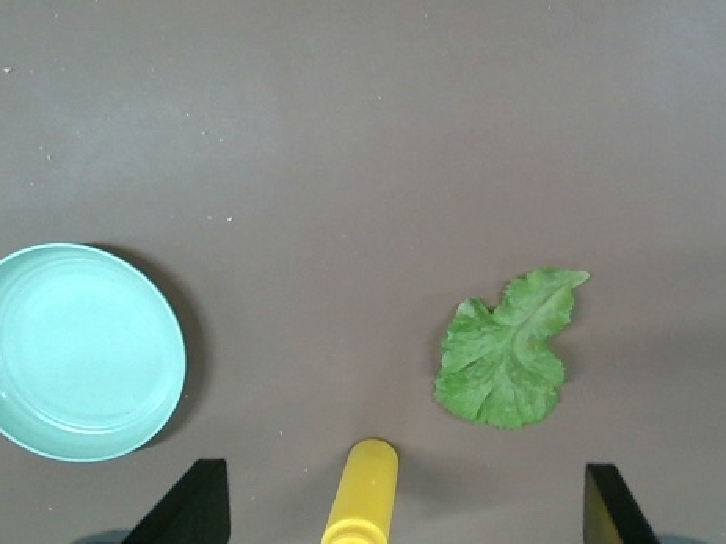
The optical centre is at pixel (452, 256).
Give the yellow squeeze bottle's location relative to the fingertip point as (x, y, z) in centimetres; axes follow the camera with x right, y up, z backward.

-5.6, -13.5, -25.9

In centimetres, how far is the green lettuce leaf from the fingertips along x, y and z, given camera axes x right, y up, z backward? Positive values mean it lies in that axis's positive direction from the fingertips.

5.6, -4.7, -38.0

